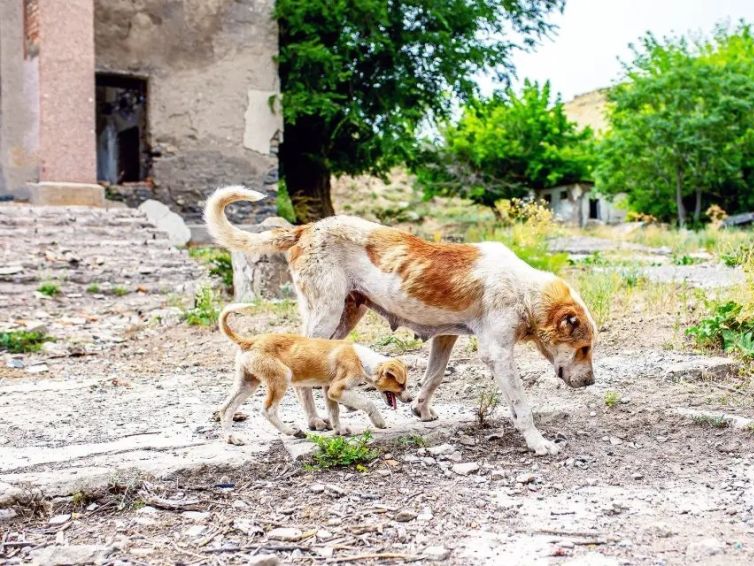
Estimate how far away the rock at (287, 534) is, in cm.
358.0
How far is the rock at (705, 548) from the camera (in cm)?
335.2
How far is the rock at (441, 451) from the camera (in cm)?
474.2
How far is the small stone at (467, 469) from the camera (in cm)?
444.9
